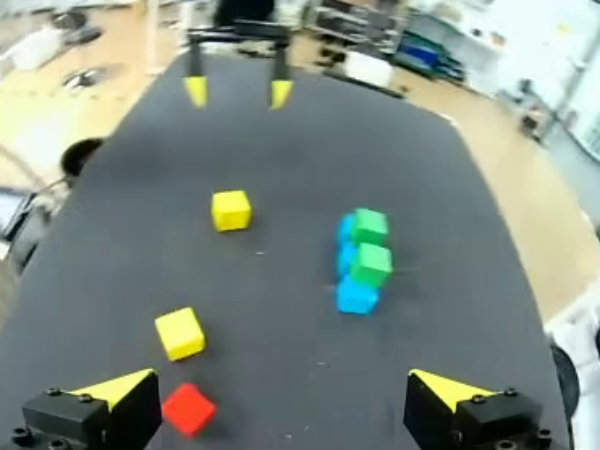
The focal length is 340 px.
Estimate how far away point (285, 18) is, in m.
3.29
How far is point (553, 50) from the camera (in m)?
2.98
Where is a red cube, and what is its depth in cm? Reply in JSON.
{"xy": [190, 411], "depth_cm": 22.4}
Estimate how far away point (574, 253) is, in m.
2.08
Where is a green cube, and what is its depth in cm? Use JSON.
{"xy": [372, 266], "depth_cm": 31.5}
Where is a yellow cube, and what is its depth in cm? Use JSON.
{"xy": [178, 327], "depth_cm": 26.2}
